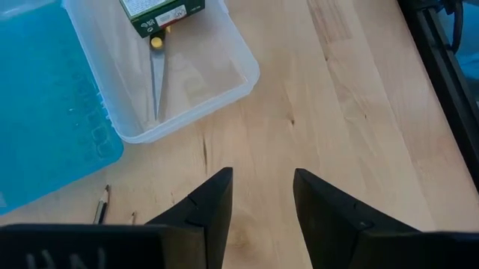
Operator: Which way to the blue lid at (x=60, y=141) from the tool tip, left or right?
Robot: left
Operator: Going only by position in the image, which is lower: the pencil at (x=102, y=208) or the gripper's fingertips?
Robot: the pencil at (x=102, y=208)
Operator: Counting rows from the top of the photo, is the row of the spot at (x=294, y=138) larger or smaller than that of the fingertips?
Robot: smaller
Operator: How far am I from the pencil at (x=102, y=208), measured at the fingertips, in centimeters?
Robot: 18.3 centimeters
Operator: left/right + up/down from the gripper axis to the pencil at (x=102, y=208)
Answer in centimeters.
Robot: left 13.8 centimeters, down 8.1 centimeters
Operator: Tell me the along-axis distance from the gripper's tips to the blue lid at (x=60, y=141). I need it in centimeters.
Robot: 11.5 centimeters
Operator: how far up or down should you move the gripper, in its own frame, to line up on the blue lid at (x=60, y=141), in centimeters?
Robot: down 2.7 centimeters
